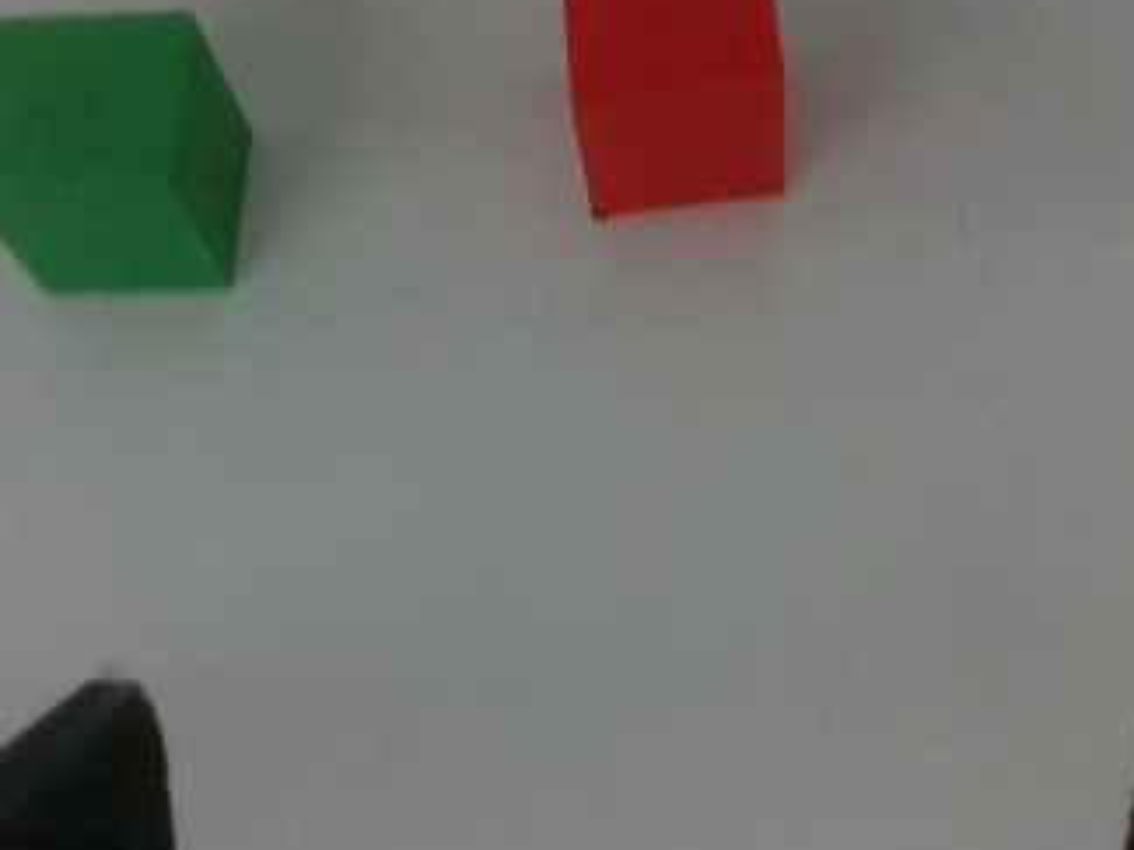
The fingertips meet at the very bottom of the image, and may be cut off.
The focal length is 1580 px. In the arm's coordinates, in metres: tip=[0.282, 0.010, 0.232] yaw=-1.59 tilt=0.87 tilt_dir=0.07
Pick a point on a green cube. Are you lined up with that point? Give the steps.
Green cube: at (106, 169)
Going straight down, the gripper lands: below the image
Error right in the image: about -0.132 m
Error up in the image: about 0.200 m
Image right, in the arm's axes = (cos(yaw), sin(yaw)) = (cos(-1.59), sin(-1.59)) = (-0.019, -1.000)
Image up, in the arm's axes = (-sin(yaw), cos(yaw)) = (1.000, -0.019)
Move = error right * image right + error up * image up = -0.132 * (-0.019, -1.000) + 0.200 * (1.000, -0.019) = (0.203, 0.128) m
Target = tip + move = (0.282, 0.010) + (0.203, 0.128) = (0.485, 0.138) m
Length of the move = sqrt(0.203^2 + 0.128^2) = 0.240 m
Lined up (within 0.02 m)? 0.240 >= 0.02, so no
